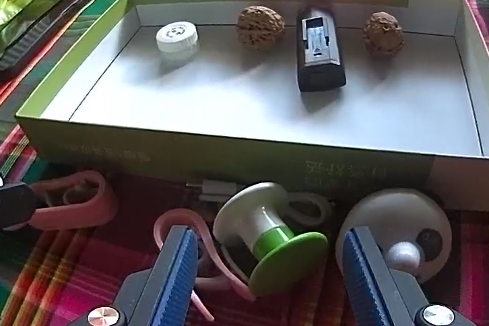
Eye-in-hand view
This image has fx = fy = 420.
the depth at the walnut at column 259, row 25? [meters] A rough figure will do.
0.25 meters
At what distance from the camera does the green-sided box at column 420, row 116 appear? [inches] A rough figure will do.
8 inches
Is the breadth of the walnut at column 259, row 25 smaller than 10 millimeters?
no
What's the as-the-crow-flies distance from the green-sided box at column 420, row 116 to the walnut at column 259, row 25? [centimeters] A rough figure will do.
11 centimeters
